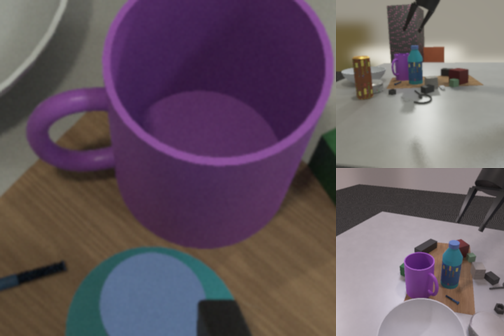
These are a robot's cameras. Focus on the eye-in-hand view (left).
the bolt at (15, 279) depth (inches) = 15
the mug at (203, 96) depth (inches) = 17
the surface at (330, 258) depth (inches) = 16
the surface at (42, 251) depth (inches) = 15
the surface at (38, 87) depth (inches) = 17
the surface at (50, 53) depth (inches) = 17
